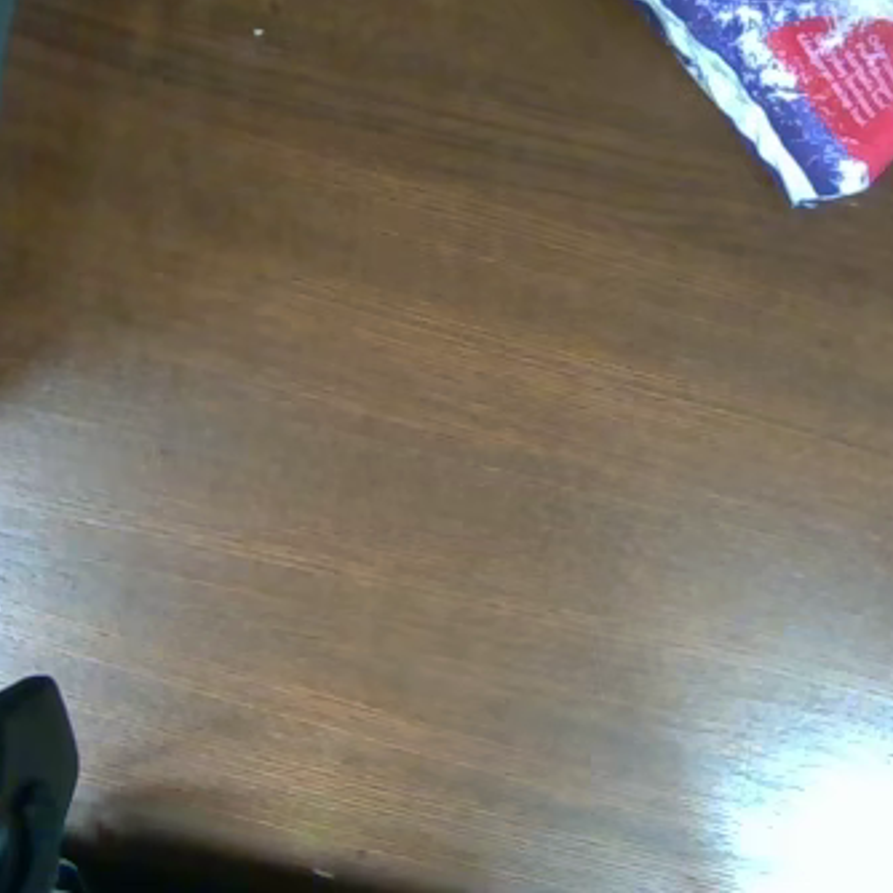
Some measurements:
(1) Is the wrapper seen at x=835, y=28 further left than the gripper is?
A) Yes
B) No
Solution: B
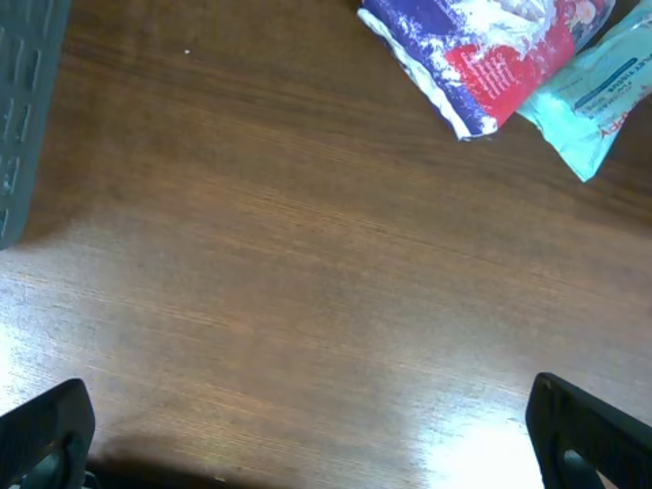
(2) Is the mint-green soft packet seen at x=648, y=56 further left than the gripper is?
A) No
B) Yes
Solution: A
